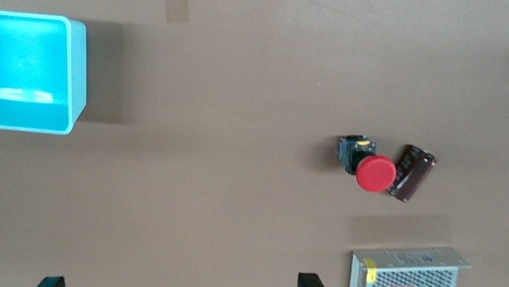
> The red button @ 374,170 width?
Just about 3.7 centimetres.
> Checking: how far is the red button @ 374,170 from my camera right now?
The red button @ 374,170 sits about 38.0 centimetres away.
